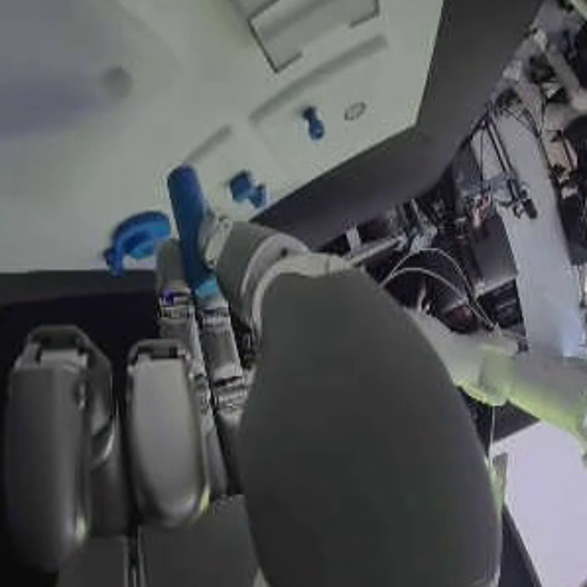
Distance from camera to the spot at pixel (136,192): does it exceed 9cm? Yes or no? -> yes
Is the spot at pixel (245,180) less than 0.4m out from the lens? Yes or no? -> yes
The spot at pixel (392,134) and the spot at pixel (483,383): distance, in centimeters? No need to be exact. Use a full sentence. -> The spot at pixel (392,134) and the spot at pixel (483,383) sit about 41cm from each other.
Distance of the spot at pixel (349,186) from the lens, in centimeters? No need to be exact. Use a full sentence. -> Relative to the camera, the spot at pixel (349,186) sits at a depth of 43cm.
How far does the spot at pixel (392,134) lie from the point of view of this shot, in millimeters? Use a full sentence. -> The distance from the camera to the spot at pixel (392,134) is 312mm.
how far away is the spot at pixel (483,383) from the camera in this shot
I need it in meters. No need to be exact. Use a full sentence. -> Seen from the camera, the spot at pixel (483,383) lies at a depth of 0.44m.
